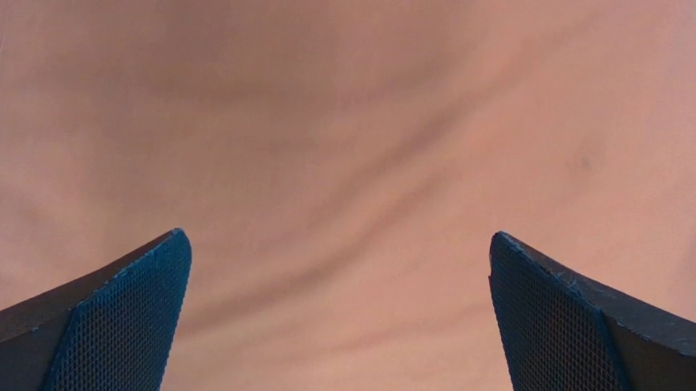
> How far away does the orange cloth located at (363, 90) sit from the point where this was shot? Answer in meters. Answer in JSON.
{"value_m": 0.215}
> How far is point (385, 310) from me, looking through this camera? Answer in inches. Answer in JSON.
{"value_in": 10.3}
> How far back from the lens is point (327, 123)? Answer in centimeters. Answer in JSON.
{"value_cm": 21.4}
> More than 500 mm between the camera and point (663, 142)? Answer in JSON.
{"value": false}
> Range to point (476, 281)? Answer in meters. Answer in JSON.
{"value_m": 0.277}
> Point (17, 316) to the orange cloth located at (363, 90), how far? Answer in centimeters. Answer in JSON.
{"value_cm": 15.7}
